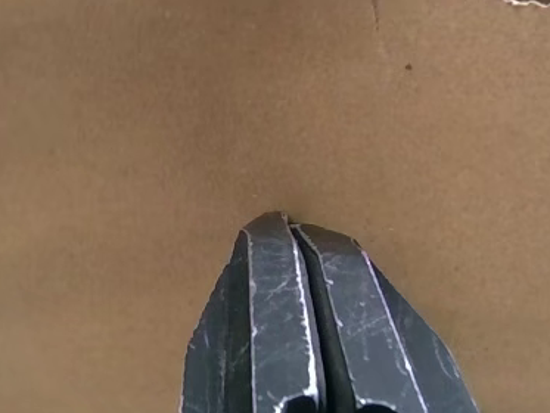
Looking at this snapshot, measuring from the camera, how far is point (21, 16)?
86 millimetres

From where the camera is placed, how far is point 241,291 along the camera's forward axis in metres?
0.077

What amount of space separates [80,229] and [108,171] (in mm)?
14

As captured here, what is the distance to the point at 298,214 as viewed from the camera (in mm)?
100

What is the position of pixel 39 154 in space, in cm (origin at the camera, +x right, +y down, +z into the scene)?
(-4.1, -0.9, 9.9)

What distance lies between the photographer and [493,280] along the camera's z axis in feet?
0.343

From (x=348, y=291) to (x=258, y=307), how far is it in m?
0.012

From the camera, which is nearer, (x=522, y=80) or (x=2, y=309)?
(x=522, y=80)

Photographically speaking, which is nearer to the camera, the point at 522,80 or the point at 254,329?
the point at 254,329

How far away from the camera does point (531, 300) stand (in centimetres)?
10.6

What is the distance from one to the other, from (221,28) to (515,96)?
0.046 m

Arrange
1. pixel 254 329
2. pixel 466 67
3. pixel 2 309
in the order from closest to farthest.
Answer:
pixel 254 329, pixel 466 67, pixel 2 309

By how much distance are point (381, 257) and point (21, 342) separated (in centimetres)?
7.9

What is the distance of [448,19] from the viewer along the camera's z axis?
0.280ft

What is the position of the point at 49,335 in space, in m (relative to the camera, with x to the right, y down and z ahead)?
(-0.048, 0.027, 0.122)

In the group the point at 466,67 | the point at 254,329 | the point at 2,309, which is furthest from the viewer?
the point at 2,309

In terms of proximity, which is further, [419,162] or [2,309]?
[2,309]

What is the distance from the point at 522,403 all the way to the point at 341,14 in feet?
0.267

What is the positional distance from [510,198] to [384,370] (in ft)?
0.158

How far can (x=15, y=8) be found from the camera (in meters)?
0.085

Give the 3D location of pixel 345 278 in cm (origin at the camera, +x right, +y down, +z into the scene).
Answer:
(0.9, 1.0, 7.9)

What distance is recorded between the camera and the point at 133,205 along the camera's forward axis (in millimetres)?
103

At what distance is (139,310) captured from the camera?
0.115 m
